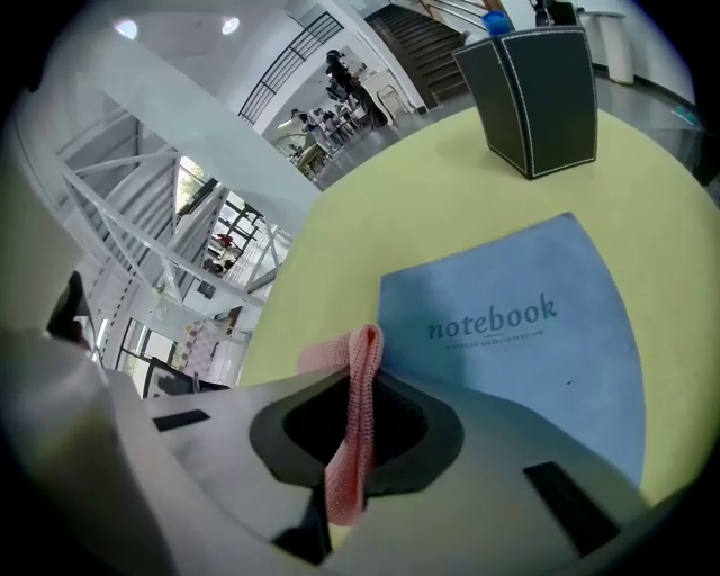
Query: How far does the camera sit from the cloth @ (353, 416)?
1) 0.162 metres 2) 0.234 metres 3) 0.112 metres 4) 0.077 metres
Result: 4) 0.077 metres
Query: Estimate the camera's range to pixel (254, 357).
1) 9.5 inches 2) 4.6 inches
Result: 1) 9.5 inches
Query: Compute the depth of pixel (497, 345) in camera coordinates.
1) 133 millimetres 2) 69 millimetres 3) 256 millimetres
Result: 2) 69 millimetres
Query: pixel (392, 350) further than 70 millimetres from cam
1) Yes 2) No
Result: 1) Yes
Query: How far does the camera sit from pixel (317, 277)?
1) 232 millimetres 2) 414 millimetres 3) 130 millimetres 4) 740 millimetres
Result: 1) 232 millimetres
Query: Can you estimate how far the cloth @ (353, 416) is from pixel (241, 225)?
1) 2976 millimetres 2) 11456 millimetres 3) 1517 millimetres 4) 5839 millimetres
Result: 4) 5839 millimetres
